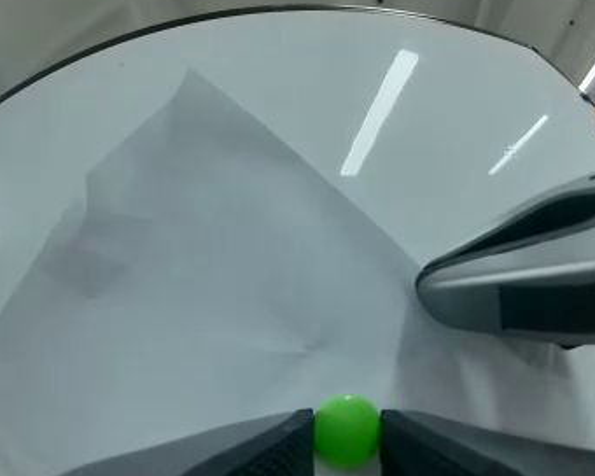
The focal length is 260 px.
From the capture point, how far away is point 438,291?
0.10 m

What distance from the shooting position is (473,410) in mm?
95

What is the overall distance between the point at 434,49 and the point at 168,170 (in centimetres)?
35.7

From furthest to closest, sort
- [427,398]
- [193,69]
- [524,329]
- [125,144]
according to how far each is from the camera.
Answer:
[193,69], [125,144], [427,398], [524,329]

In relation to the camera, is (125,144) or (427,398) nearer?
(427,398)

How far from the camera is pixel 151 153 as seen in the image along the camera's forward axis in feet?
0.58

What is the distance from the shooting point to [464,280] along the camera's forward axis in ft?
0.29

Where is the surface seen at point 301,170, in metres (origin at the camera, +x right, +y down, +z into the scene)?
(0.002, -0.042, 0.164)

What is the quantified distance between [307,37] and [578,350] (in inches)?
15.37

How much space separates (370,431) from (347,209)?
4.59 inches

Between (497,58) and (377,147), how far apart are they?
0.38 m

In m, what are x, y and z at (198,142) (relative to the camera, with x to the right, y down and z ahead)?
(-0.067, -0.065, 0.178)

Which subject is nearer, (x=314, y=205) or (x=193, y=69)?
(x=314, y=205)

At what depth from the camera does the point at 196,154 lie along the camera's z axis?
172 millimetres

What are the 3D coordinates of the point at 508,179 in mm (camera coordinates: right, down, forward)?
(166, -54, 172)

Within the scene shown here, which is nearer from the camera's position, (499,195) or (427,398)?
(427,398)

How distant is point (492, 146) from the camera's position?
0.19 m

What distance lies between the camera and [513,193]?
6.49 inches

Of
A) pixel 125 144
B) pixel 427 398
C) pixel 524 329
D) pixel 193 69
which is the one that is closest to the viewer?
pixel 524 329

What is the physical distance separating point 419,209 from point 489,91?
23.8cm

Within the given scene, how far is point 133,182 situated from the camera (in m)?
0.16

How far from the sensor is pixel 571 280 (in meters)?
0.05

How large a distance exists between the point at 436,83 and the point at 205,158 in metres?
0.24
